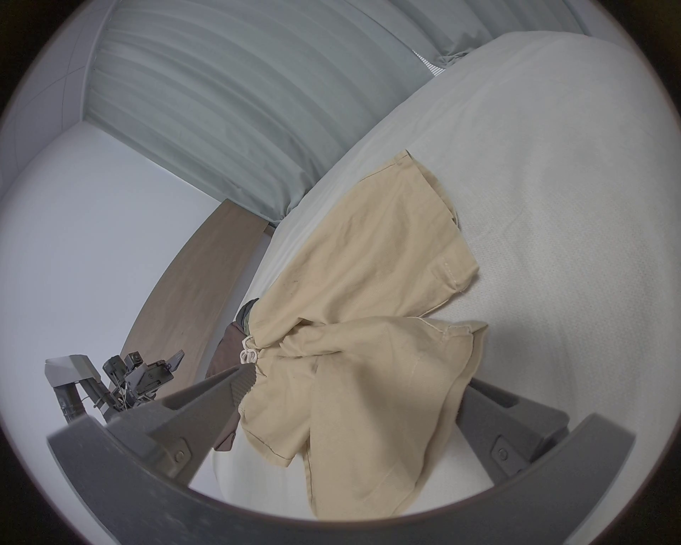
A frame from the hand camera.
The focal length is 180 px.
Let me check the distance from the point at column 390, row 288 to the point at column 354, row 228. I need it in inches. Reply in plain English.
About 4.4 inches.
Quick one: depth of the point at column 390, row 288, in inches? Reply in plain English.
6.6 inches.
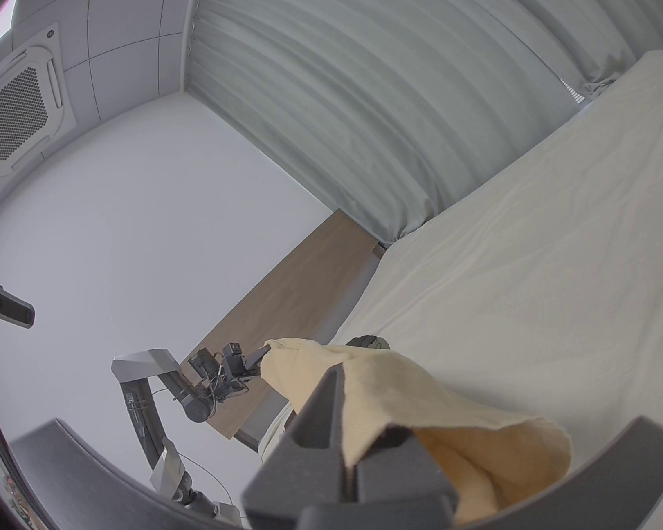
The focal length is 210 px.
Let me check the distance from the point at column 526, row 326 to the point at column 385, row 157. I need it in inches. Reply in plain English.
About 43.3 inches.
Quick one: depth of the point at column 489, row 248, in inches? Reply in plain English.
20.2 inches.
